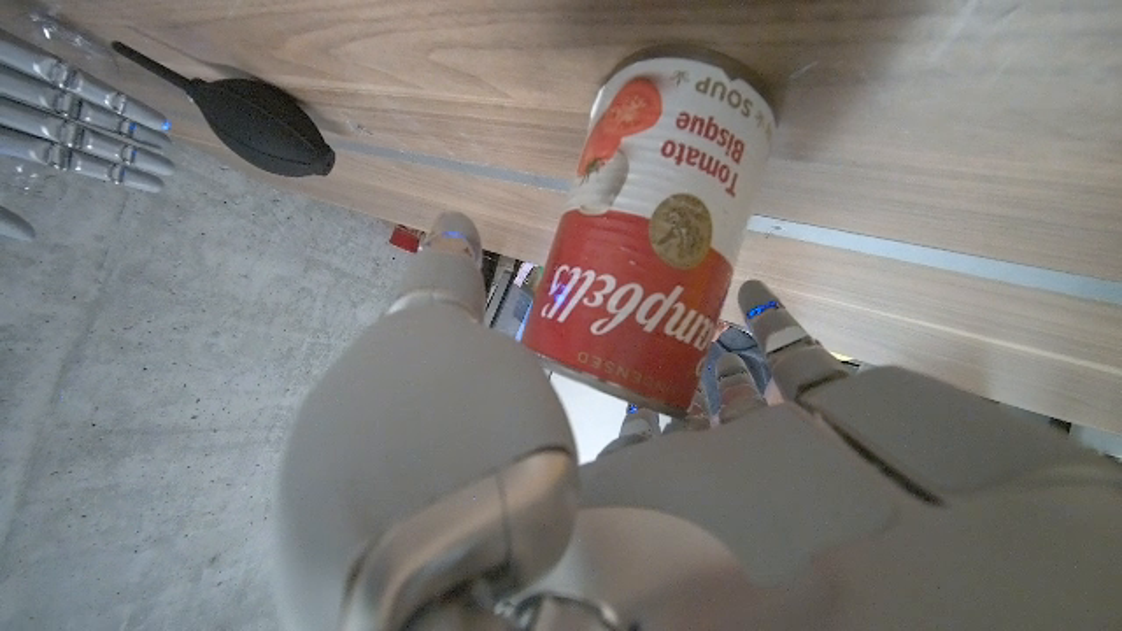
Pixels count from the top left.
Hey, how wide's the can at (637, 277)? Answer: 58 millimetres
